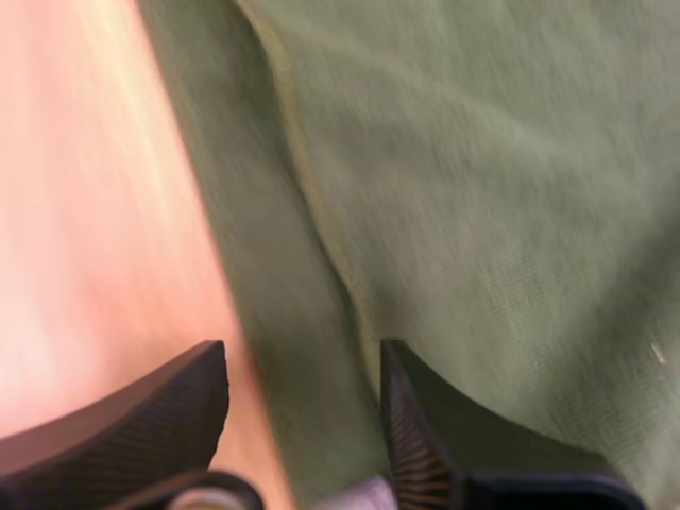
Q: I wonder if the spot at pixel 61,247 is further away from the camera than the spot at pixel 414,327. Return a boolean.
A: False
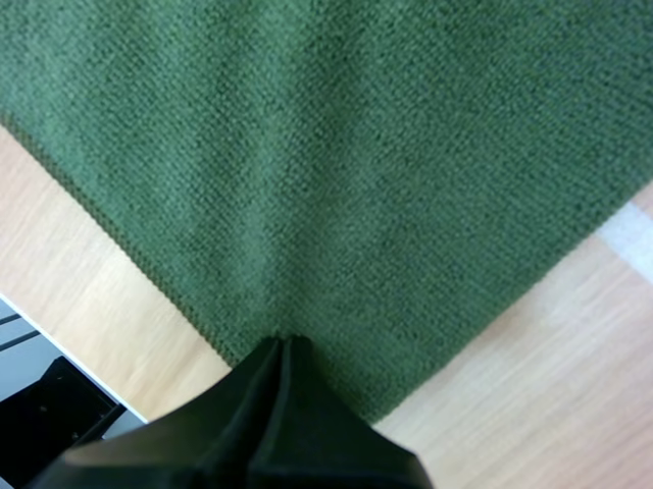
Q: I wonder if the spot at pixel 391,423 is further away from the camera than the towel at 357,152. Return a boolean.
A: True
